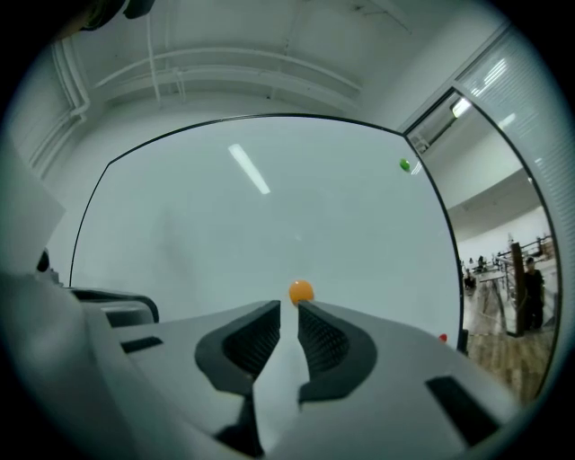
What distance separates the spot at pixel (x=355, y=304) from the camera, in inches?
6.3 inches.

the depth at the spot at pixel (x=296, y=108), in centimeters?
145.8 centimeters.

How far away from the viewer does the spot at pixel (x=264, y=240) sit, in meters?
0.186 meters.

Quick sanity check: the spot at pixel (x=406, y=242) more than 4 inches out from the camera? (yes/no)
Yes.

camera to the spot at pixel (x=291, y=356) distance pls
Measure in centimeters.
13.5 centimeters.

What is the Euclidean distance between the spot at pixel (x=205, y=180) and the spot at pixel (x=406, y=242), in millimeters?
377 millimeters.

